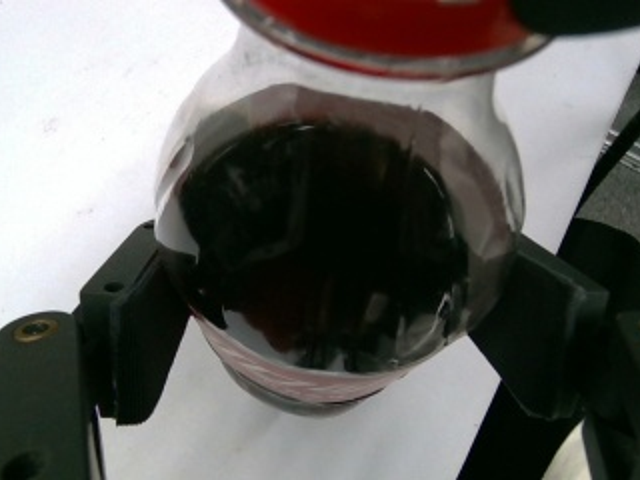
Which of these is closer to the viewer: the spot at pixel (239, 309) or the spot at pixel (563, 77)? the spot at pixel (239, 309)
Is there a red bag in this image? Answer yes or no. no
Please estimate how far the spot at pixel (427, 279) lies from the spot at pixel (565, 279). about 0.028 m
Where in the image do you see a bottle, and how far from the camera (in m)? (337, 271), 0.070 m
